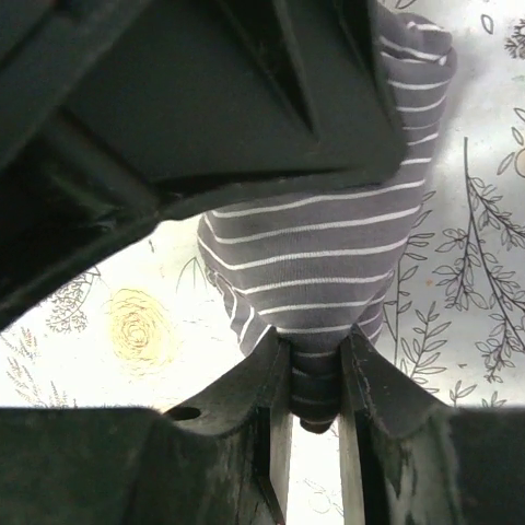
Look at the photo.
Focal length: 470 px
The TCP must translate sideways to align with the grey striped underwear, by 3 mm left.
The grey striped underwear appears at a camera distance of 118 mm.
